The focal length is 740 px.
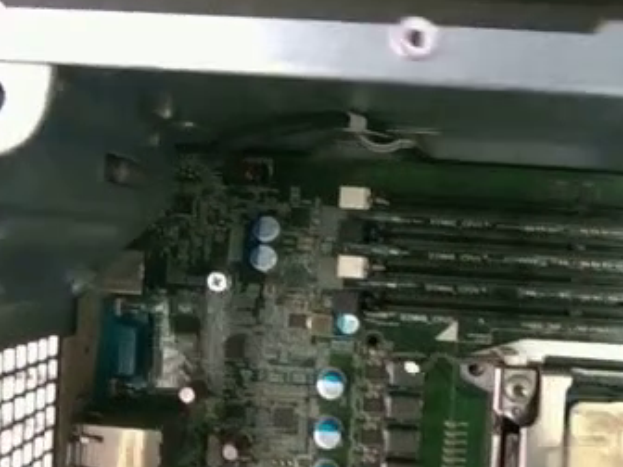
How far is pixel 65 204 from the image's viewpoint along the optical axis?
0.440ft

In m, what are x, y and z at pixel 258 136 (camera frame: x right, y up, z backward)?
(-0.014, 0.027, -0.203)

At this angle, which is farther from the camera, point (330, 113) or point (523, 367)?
point (523, 367)

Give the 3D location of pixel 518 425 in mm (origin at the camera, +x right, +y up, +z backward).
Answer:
(63, -58, -222)

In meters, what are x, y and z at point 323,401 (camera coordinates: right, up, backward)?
(0.004, -0.052, -0.230)

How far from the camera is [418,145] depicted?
0.698 feet

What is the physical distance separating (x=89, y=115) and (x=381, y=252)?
0.116 m

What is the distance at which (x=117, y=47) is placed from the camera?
0.277 feet

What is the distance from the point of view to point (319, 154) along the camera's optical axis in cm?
22.8

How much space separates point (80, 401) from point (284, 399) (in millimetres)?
61

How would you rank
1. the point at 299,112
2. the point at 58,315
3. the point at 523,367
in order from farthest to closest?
the point at 523,367 → the point at 58,315 → the point at 299,112

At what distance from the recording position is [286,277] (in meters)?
0.232

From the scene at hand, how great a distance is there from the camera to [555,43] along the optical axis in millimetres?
81

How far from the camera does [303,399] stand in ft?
0.758

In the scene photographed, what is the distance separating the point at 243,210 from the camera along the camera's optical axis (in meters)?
0.233

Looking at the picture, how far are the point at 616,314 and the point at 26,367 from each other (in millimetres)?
168

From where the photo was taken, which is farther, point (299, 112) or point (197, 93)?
point (299, 112)

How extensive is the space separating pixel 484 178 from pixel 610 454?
0.091 meters

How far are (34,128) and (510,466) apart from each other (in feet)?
0.604

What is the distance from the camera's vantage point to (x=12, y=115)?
8.7 centimetres

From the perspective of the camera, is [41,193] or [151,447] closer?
[41,193]

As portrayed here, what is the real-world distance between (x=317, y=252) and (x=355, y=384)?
0.042 m

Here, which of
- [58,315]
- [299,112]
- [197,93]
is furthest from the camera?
[58,315]
